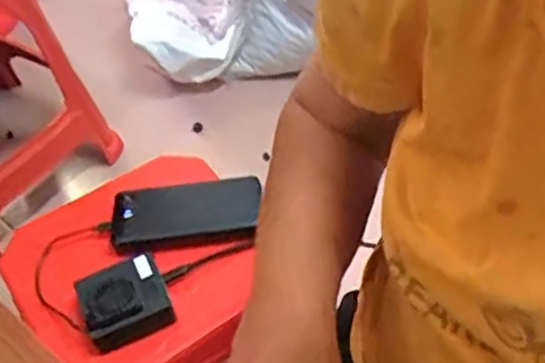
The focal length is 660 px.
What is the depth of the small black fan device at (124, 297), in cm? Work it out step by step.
Opposite edges: (83, 320), (166, 285)
Physical size ≈ 8.6 cm
Size in the image = √((166 - 83)² + (320 - 285)²) = 90 px
Depth = focal length × physical size / size in the image = 660 × 8.6 / 90 = 63.1 cm
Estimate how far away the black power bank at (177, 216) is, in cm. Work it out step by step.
Opposite edges: (111, 221), (260, 203)
Physical size ≈ 16.0 cm
Size in the image = √((260 - 111)² + (221 - 203)²) = 150 px
Depth = focal length × physical size / size in the image = 660 × 16.0 / 150 = 70.4 cm
